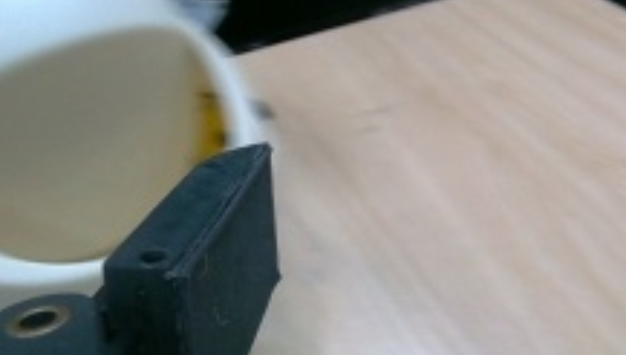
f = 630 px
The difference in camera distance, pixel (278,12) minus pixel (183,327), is 145 centimeters.
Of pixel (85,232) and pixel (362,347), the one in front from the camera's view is pixel (85,232).
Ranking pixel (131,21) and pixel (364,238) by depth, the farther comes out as pixel (364,238).
